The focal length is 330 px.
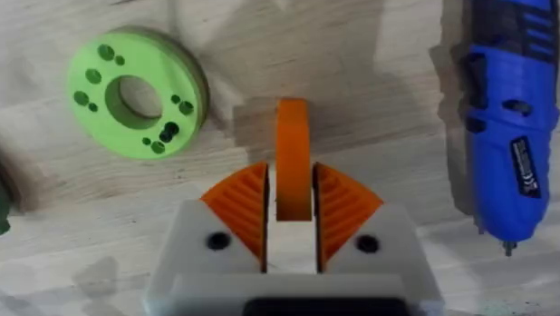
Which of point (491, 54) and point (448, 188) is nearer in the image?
point (491, 54)

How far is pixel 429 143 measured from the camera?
0.251m

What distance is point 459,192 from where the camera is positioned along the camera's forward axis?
271mm

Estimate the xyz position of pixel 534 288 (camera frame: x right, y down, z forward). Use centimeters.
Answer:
(24.8, 12.7, 32.2)

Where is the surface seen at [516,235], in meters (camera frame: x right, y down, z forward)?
(0.171, 0.056, 0.238)

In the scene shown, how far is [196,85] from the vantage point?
21.7cm

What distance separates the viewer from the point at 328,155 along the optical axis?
25.8cm

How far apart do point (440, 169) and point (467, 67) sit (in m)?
0.091

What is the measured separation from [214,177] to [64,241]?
16.2 centimetres

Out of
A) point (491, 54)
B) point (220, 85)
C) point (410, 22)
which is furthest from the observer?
point (220, 85)

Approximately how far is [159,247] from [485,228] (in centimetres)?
27.7

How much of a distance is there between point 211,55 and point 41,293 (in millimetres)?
315

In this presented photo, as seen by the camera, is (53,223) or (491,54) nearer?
(491,54)

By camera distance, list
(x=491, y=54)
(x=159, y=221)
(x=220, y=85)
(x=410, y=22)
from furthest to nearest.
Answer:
(x=159, y=221) > (x=220, y=85) > (x=410, y=22) > (x=491, y=54)

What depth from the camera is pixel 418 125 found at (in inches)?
9.60

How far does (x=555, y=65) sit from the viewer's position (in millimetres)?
188

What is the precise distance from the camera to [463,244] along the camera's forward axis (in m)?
0.298

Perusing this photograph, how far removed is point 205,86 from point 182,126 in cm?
3.2

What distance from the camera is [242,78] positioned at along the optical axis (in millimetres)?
231

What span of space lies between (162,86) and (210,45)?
0.137 ft

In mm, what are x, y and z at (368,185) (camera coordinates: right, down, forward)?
(72, 23, 271)

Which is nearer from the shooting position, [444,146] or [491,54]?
[491,54]

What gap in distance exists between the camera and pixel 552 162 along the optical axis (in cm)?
25.5
